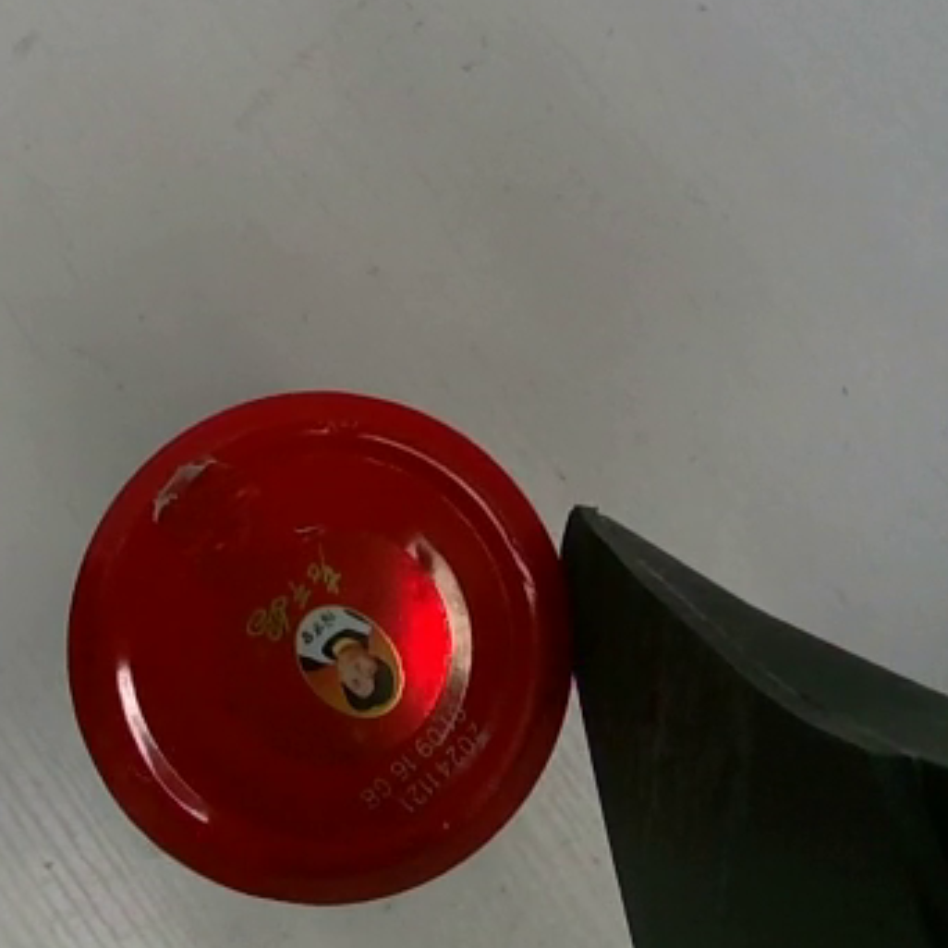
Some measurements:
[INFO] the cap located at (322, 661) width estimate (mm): 64
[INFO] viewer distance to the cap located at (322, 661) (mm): 137
